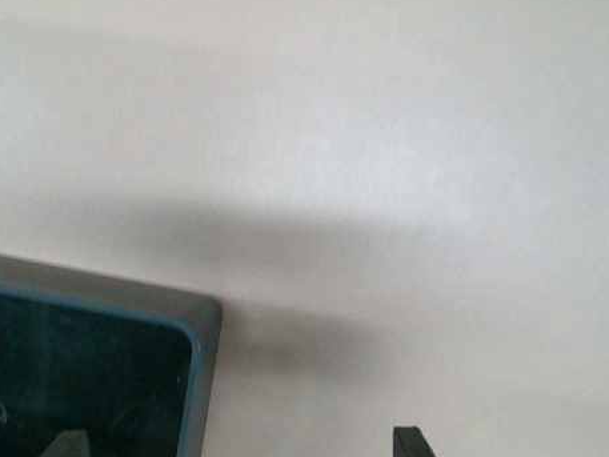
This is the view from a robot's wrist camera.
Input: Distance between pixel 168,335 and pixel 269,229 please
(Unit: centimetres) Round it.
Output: 9
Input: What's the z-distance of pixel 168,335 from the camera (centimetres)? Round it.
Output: 32
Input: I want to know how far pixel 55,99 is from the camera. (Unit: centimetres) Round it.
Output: 32
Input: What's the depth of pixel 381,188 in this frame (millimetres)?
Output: 314
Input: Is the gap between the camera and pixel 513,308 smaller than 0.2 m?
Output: No.
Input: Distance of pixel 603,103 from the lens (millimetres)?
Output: 305
